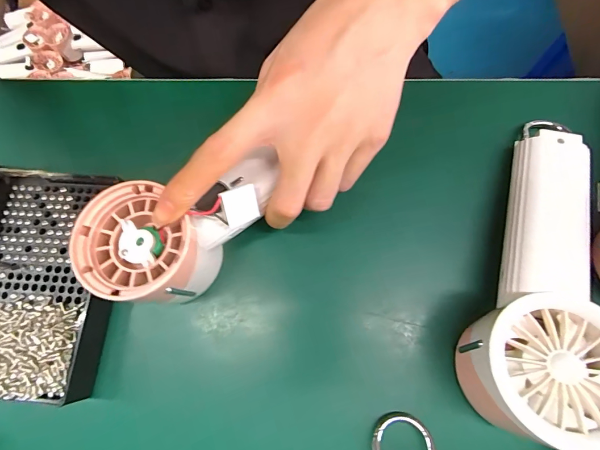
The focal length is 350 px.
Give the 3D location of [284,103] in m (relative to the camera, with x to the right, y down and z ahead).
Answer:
(-0.007, -0.059, 0.164)

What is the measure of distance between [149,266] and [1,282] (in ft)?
0.384

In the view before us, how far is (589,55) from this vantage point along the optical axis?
67.9 centimetres

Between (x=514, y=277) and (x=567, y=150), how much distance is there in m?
0.092

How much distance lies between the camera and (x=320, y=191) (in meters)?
0.190

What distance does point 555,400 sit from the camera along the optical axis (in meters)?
0.151

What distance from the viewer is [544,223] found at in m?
0.176

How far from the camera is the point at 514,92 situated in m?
0.260

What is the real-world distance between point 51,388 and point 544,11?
1183 millimetres

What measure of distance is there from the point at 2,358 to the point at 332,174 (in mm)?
211

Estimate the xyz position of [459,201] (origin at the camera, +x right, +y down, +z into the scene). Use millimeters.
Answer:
(131, -20, 278)

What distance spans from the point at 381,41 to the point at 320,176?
78mm

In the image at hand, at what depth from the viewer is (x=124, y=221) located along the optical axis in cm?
19.5

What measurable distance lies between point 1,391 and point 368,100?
0.256m

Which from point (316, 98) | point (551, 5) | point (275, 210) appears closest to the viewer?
point (316, 98)

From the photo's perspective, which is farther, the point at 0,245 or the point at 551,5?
the point at 551,5

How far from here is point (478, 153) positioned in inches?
11.02

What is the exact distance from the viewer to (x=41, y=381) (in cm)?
20.3

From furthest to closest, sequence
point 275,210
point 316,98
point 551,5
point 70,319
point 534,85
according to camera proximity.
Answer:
point 551,5 → point 534,85 → point 70,319 → point 275,210 → point 316,98

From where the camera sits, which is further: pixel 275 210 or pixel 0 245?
pixel 0 245

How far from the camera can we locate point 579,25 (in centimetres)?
71.0

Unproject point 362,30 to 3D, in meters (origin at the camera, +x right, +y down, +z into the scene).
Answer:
(0.032, -0.099, 0.170)

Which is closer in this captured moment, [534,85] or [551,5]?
[534,85]
